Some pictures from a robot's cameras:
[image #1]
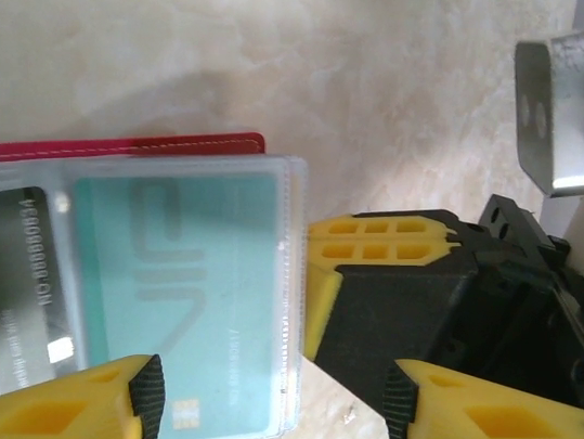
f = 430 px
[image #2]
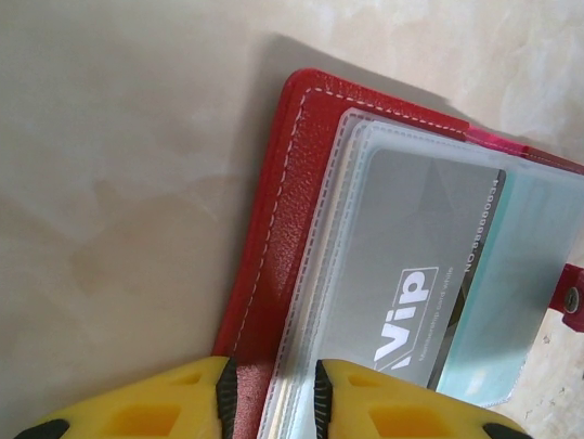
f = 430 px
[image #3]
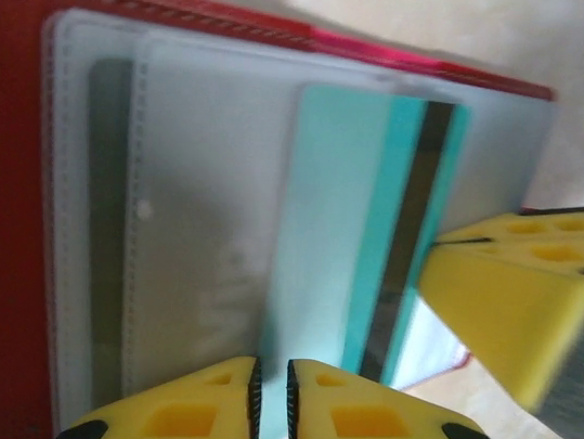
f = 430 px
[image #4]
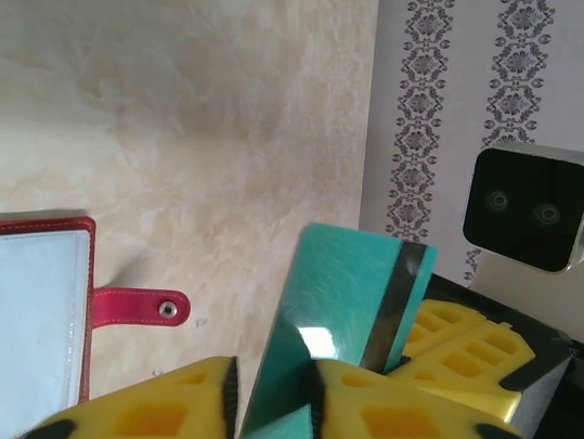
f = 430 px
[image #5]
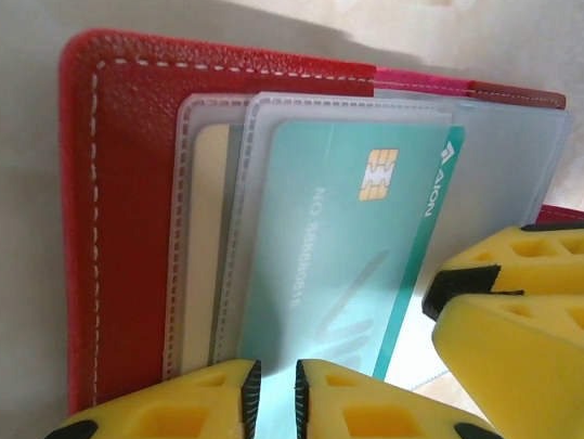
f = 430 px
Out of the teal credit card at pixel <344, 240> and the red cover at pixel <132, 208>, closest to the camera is the red cover.
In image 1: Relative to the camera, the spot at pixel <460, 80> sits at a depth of 0.30 m.
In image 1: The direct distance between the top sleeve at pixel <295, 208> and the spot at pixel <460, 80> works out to 0.23 m.
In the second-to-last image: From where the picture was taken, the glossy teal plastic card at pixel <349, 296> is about 0.10 m away.
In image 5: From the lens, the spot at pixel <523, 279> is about 0.11 m away.
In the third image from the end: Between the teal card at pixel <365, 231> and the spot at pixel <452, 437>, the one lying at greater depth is the teal card at pixel <365, 231>.
